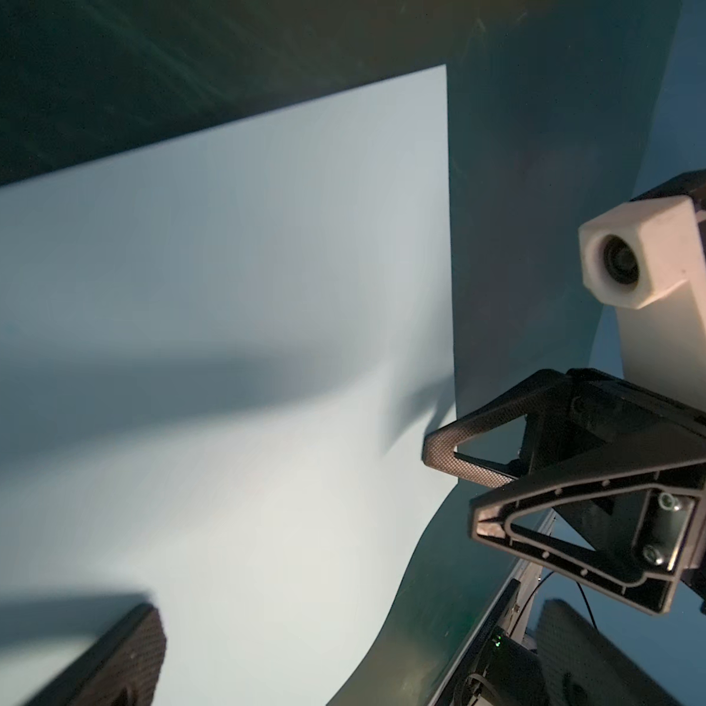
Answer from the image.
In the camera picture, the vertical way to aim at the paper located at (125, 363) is up.
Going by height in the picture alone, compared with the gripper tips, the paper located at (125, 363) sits higher.
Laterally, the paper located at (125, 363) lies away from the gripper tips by 4 cm left.
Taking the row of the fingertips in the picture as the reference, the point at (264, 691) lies below it.
